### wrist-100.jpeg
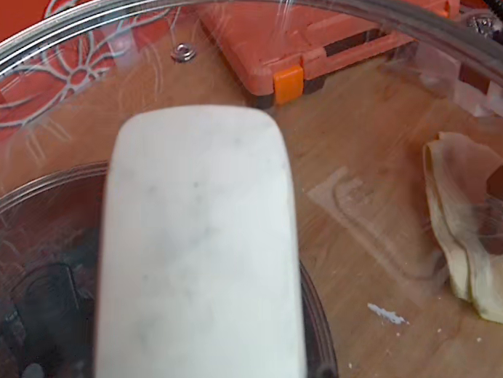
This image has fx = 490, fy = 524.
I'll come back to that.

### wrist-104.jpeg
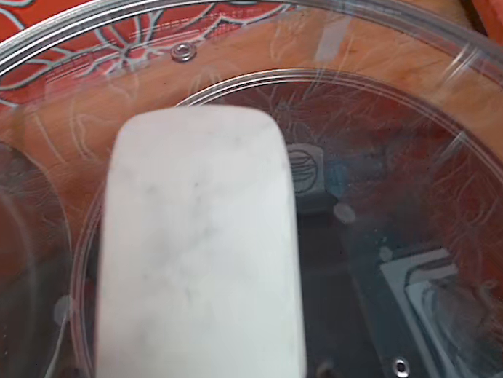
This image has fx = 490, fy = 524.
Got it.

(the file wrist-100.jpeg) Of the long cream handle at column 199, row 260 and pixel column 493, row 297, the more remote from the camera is pixel column 493, row 297.
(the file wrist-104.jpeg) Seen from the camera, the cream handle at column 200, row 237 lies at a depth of 4 inches.
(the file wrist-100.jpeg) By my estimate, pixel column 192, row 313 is 4 inches from the camera.
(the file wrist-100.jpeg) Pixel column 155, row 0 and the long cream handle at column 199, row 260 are 6 inches apart.
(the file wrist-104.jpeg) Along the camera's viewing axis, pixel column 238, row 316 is 4 inches out.
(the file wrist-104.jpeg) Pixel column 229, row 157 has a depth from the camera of 4 inches.
